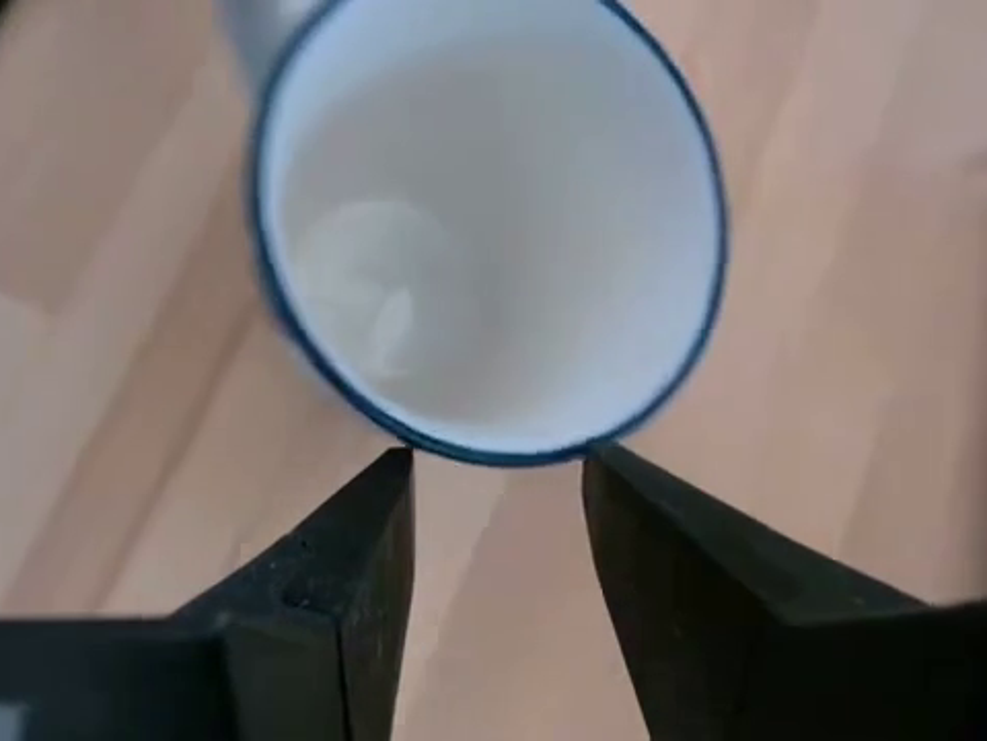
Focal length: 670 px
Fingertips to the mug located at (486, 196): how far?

About 0.083 m

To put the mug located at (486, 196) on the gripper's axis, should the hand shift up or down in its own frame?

Up

